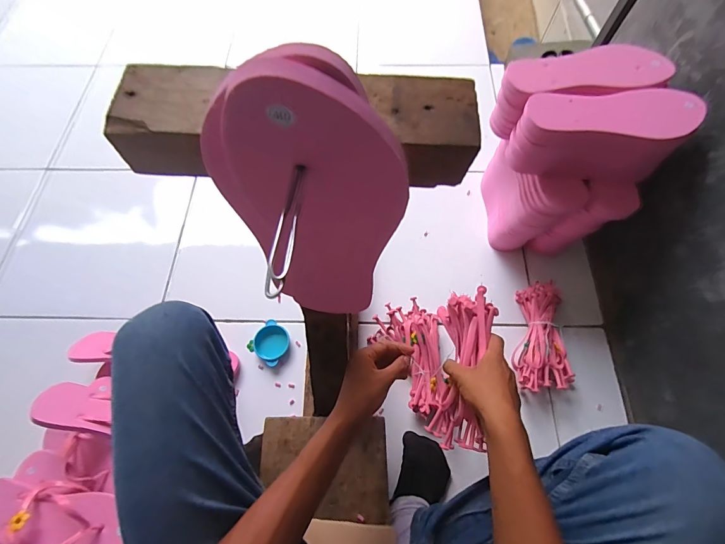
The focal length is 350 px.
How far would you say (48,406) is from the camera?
0.546 m

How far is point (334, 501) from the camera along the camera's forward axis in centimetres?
51.8

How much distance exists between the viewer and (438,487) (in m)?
0.606

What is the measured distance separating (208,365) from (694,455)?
474mm

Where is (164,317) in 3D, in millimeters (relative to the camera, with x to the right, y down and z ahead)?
(-216, 49, 386)

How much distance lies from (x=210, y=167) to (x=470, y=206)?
739 millimetres

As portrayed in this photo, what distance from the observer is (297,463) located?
395 mm

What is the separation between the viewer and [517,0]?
4.385 ft

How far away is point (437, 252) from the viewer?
2.629 feet

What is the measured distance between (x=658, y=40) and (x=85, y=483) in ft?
3.874

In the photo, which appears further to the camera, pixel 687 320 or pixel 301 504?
pixel 687 320

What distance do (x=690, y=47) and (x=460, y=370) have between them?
2.053 feet

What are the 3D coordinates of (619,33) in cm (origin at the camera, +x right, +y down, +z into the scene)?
(50.6, -46.9, 69.8)

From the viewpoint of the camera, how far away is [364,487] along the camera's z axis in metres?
0.540

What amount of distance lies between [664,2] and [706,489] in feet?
2.446

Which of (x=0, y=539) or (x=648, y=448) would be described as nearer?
(x=648, y=448)

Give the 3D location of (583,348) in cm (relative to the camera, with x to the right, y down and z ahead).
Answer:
(45.2, 15.6, 72.6)

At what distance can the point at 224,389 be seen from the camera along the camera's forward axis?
0.407 m

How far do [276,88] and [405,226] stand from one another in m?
0.691

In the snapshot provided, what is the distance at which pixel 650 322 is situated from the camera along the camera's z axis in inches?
24.35

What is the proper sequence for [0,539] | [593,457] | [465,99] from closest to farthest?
[465,99] → [593,457] → [0,539]

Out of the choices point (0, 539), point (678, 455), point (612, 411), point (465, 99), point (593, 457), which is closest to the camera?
point (465, 99)

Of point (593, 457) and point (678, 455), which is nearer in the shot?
point (678, 455)
